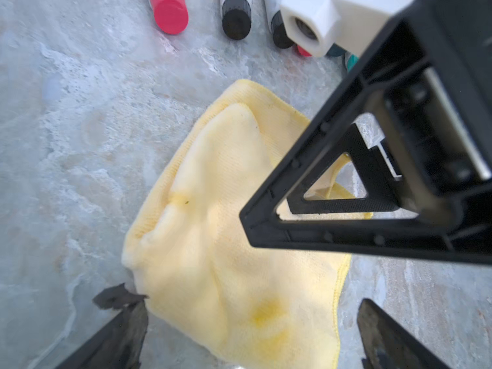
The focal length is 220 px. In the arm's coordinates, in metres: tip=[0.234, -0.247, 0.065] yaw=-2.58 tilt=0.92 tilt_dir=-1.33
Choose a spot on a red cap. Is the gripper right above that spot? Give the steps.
Red cap: at (169, 7)
Going straight down, the gripper lands at: (227, 297)
Gap right in the image ≈ -0.058 m
Gap up in the image ≈ 0.189 m
Image right, in the arm's axes = (cos(yaw), sin(yaw)) = (cos(-2.58), sin(-2.58)) = (-0.846, -0.533)
Image up, in the arm's axes = (-sin(yaw), cos(yaw)) = (0.533, -0.846)
Move = gap right × image right + gap up × image up = -0.058 × (-0.846, -0.533) + 0.189 × (0.533, -0.846) = (0.150, -0.129) m
Target = tip + move = (0.234, -0.247) + (0.150, -0.129) = (0.384, -0.376) m
Distance to move = √(0.150² + (-0.129)²) = 0.198 m
Lined up (within 0.02 m)? 0.198 ≥ 0.02, so no
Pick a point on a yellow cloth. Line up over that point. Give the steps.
Yellow cloth: at (216, 221)
Going straight down, the gripper lands at: (227, 297)
Gap right in the image ≈ -0.010 m
Gap up in the image ≈ 0.043 m
Image right, in the arm's axes = (cos(yaw), sin(yaw)) = (cos(-2.58), sin(-2.58)) = (-0.846, -0.533)
Image up, in the arm's axes = (-sin(yaw), cos(yaw)) = (0.533, -0.846)
Move = gap right × image right + gap up × image up = -0.010 × (-0.846, -0.533) + 0.043 × (0.533, -0.846) = (0.031, -0.031) m
Target = tip + move = (0.234, -0.247) + (0.031, -0.031) = (0.265, -0.278) m
Distance to move = √(0.031² + (-0.031)²) = 0.044 m
Lined up before moving (within 0.02 m)? 0.044 ≥ 0.02, so no
